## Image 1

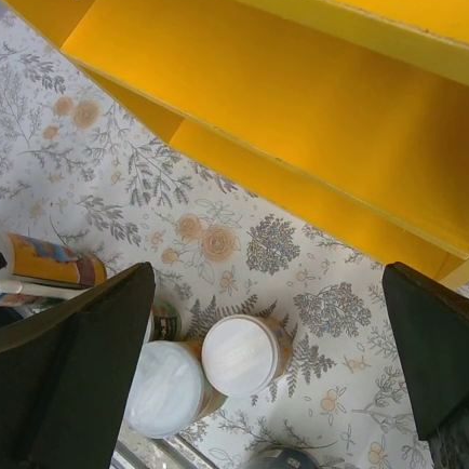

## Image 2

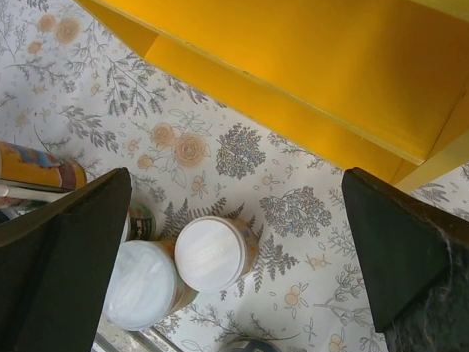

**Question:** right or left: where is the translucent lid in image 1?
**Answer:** left

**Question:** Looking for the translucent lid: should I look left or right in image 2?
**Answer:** left

